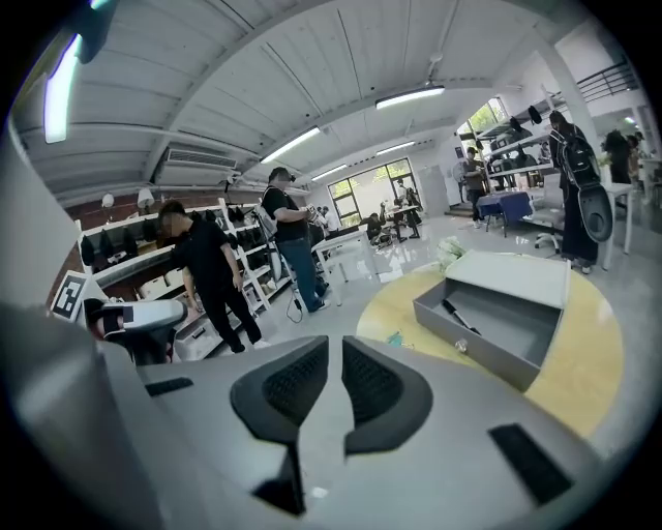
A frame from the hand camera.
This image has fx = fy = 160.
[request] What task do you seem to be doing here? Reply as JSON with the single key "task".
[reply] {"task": "apparently handling an open box with a pen-like item in it, perhaps to put something in, take something out or close it"}
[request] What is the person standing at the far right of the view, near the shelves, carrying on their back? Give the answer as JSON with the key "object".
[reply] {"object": "backpack"}
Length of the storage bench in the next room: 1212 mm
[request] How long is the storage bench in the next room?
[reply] The storage bench in the next room is 1212 mm long.
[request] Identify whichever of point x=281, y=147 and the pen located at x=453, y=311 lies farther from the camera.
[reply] point x=281, y=147
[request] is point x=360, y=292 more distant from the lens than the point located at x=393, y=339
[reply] yes
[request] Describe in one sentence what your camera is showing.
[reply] A wide fisheye view over a gripper's two dark fingers shows an open grey box on a round wooden-looking table, in a bright room with shelves and several people.
